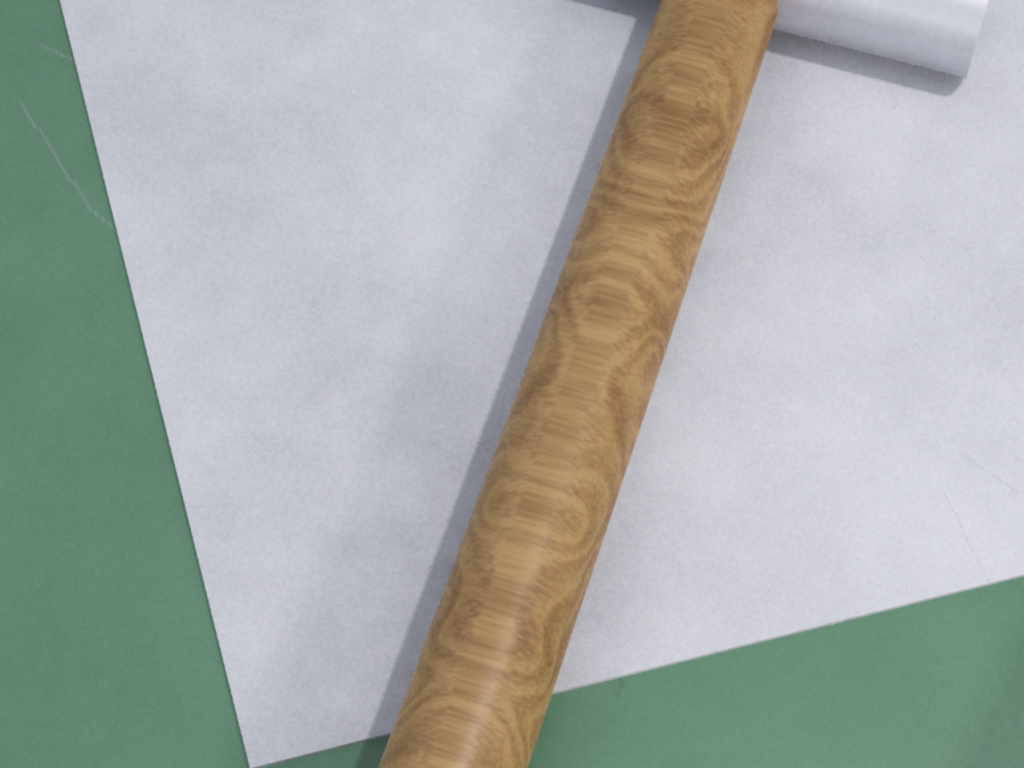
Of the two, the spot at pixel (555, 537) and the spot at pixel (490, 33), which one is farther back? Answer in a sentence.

Ranking the spot at pixel (555, 537) and the spot at pixel (490, 33) by depth, the farther comes out as the spot at pixel (490, 33).

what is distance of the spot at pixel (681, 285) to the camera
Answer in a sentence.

The image puts the spot at pixel (681, 285) at a depth of 480 millimeters.

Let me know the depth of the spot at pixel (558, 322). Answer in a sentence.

The estimated depth of the spot at pixel (558, 322) from the camera is 467 millimeters.

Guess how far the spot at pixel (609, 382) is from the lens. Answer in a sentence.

The spot at pixel (609, 382) appears at a camera distance of 458 millimeters.

